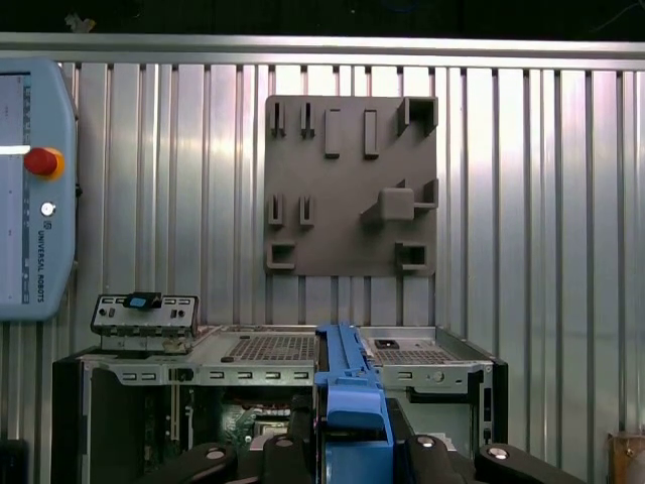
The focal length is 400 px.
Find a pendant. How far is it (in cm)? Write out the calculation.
Pixel: (31, 202)
Opposite edges: (38, 58), (38, 320)
Size in the image = 320 - 58 = 262 px
Real size ≈ 29.2 cm
Depth = focal length × real size / size in the image = 400 × 29.2 / 262 = 44.6 cm
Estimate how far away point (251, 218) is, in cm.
48.4
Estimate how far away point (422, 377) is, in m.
0.313
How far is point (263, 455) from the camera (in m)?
0.103
